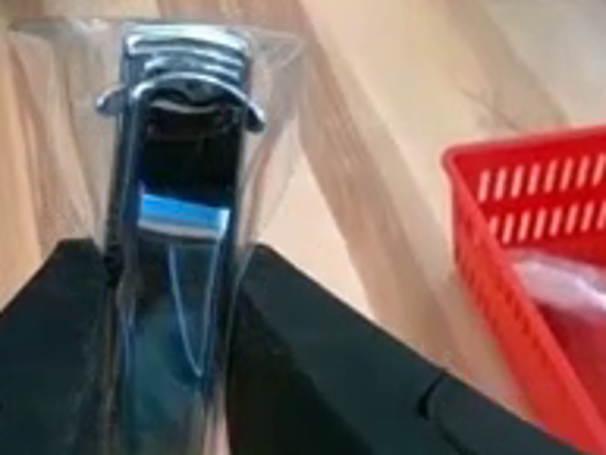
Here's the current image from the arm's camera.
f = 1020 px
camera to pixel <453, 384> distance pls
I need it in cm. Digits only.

7.8

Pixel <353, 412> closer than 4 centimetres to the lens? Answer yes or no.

no

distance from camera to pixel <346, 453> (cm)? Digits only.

7.2

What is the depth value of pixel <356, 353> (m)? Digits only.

0.082

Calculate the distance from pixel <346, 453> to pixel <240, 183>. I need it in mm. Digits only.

24

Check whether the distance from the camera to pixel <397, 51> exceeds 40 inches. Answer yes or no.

no

